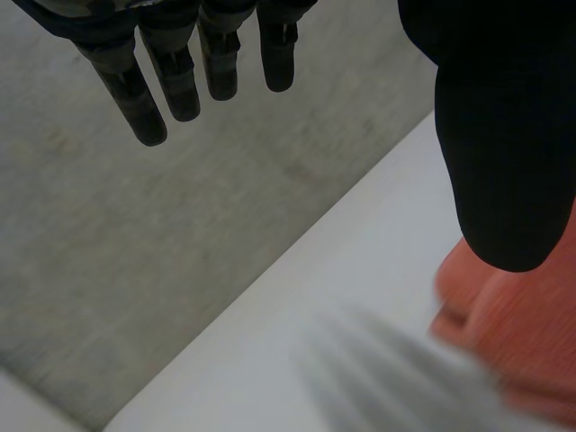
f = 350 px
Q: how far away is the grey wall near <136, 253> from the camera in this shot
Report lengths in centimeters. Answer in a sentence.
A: I'd say 62.8 cm.
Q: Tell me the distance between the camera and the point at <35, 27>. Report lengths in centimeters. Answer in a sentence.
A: The depth is 55.8 cm.
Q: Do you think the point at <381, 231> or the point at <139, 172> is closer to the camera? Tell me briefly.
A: Looks like the point at <381, 231>.
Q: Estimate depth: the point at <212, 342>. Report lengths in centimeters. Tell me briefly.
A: Close to 58.4 cm.
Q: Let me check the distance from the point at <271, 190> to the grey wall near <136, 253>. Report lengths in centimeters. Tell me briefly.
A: Just about 27.2 cm.
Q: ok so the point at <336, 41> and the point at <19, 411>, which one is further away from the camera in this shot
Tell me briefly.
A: The point at <336, 41>, by depth.
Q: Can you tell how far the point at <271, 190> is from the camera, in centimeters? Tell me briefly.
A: Somewhere near 68.7 cm.
